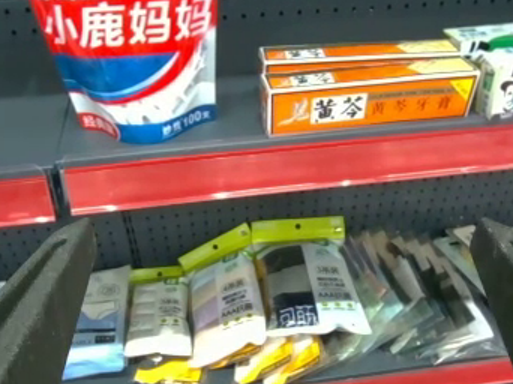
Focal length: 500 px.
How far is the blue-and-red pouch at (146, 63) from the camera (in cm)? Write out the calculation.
Real size ≈ 12.8 cm
Opposite edges: (56, 63), (215, 63)
Size in the image = 215 − 56 = 159 px
Distance from the camera = focal length × real size / size in the image = 500 × 12.8 / 159 = 40.3 cm
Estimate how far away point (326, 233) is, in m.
0.833
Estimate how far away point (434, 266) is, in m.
0.870
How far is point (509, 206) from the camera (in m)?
0.975
